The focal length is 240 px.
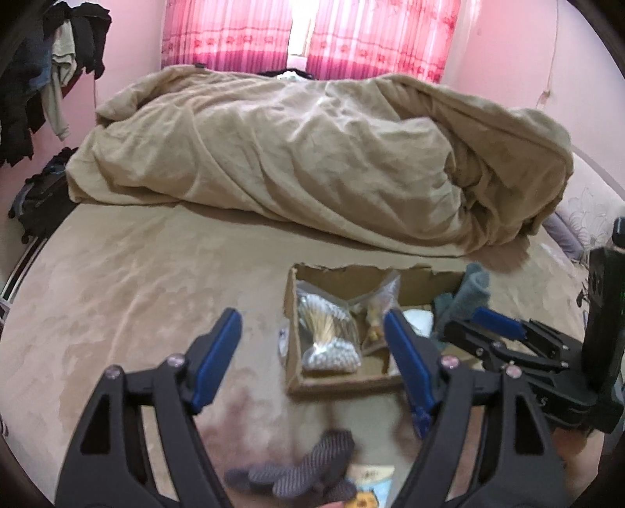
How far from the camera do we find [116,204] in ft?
1.195

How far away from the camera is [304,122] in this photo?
354mm

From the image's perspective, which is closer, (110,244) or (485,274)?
(485,274)

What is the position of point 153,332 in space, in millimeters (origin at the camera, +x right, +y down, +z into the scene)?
(-181, 92, 221)

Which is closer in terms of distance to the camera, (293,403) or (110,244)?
(293,403)

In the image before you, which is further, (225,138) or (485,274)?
(225,138)

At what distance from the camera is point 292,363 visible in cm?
18.7

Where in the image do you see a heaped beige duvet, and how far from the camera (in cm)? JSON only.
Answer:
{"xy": [312, 156], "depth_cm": 33.9}

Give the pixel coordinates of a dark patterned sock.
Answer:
[300,465]

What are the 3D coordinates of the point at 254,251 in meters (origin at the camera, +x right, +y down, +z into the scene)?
(-0.082, -0.001, 0.344)

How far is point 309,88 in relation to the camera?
51.3cm

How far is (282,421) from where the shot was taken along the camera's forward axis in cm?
18.7

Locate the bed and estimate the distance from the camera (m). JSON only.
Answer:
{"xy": [136, 273], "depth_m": 0.272}

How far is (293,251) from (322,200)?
8.9cm

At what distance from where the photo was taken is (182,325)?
239 millimetres

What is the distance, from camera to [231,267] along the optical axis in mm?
315

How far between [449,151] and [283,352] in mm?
388

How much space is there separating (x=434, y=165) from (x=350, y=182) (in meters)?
0.144

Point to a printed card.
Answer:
(371, 488)

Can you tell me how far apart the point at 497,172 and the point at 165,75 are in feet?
2.446

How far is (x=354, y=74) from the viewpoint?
198.2cm
